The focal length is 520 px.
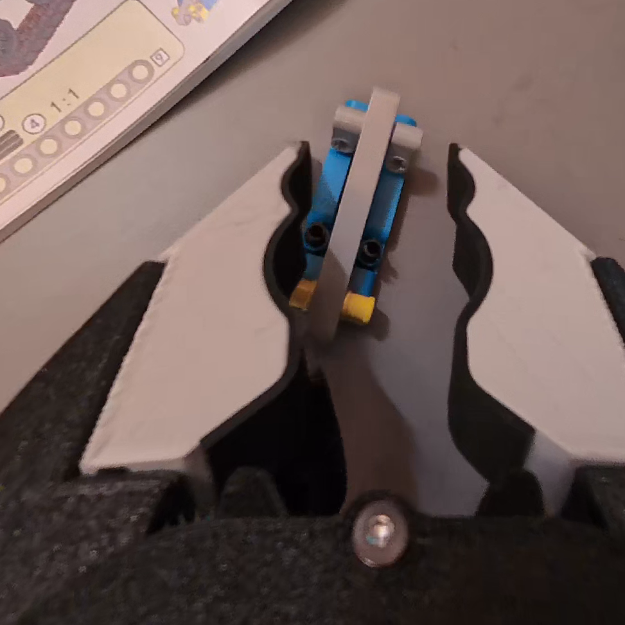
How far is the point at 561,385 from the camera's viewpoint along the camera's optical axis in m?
0.07

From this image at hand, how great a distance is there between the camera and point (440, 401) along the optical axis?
151 millimetres

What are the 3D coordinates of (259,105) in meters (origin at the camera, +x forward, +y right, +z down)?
(0.155, -0.016, -0.065)

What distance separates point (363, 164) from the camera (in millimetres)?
133

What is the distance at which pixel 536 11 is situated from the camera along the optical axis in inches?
6.16

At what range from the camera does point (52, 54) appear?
151 mm

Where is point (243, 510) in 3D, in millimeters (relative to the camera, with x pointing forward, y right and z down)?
(64, -6, 20)

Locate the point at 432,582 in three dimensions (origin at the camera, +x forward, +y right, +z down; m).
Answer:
(0.054, 0.012, 0.024)

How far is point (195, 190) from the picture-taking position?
154mm

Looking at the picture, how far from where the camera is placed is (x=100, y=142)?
15.1 cm

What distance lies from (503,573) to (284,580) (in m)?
0.02

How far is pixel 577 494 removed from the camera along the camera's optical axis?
0.07m

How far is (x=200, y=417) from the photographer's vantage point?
7.4cm
